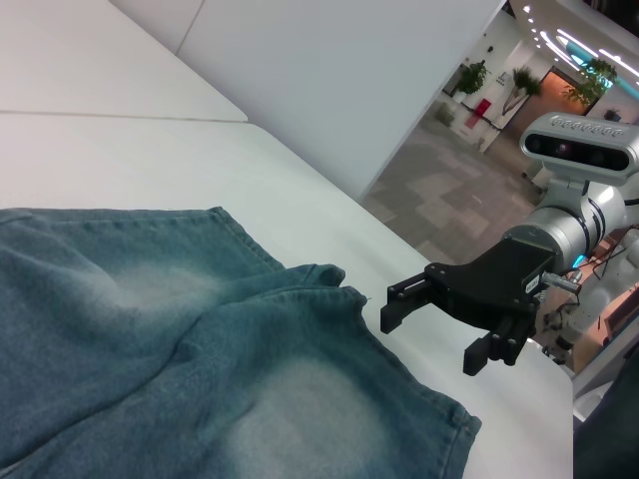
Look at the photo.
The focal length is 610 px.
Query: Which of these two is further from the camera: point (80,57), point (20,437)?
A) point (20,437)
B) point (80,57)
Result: B)
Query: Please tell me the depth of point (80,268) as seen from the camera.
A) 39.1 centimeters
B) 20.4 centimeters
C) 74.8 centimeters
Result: A)
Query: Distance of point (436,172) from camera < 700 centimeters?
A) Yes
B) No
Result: A)
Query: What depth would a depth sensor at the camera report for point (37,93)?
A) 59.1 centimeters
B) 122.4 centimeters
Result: A)
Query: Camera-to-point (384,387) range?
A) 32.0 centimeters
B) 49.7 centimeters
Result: B)
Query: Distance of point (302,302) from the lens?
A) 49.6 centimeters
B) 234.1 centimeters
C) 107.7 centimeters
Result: A)
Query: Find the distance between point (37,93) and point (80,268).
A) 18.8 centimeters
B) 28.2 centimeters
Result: B)
